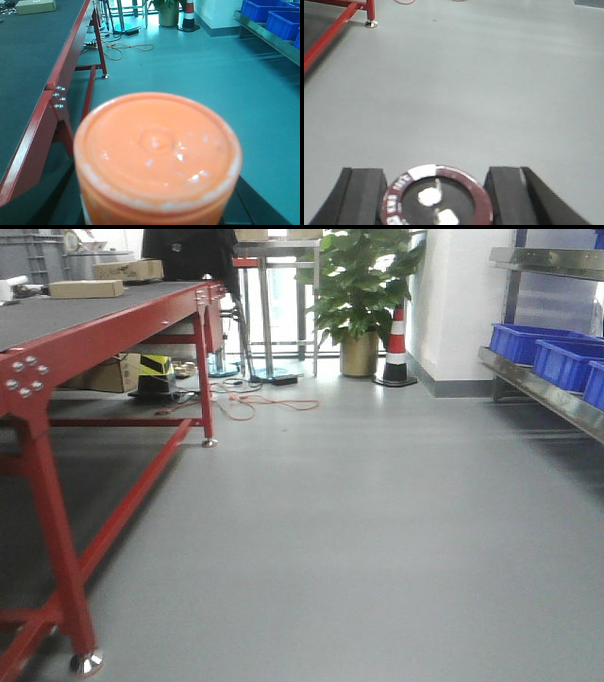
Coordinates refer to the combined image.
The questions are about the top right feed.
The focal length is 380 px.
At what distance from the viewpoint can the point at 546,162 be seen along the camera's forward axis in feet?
5.291

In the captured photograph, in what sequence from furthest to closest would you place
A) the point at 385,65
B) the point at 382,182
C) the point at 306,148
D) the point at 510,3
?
the point at 510,3
the point at 385,65
the point at 306,148
the point at 382,182

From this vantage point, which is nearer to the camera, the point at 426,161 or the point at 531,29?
the point at 426,161

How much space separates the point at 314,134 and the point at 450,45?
0.959 metres

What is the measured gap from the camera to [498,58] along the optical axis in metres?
2.136

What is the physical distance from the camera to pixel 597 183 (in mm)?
1565

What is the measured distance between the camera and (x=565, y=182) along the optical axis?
61.07 inches

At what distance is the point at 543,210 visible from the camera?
0.330 feet

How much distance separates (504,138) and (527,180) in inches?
62.46

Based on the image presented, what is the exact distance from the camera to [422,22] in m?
2.357

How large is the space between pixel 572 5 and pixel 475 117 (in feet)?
4.653

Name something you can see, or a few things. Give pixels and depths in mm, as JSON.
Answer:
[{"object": "capacitor", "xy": [436, 216], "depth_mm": 103}]

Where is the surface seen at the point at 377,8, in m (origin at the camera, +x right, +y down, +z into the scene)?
(-0.501, -0.689, 2.434)

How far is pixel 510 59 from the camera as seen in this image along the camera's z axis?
2141 mm

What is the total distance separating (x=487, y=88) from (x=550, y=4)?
3.675 feet

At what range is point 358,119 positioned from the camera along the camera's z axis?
1687 millimetres

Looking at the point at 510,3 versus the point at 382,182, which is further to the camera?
the point at 510,3

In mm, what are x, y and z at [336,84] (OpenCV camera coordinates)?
(-581, -136, 1840)
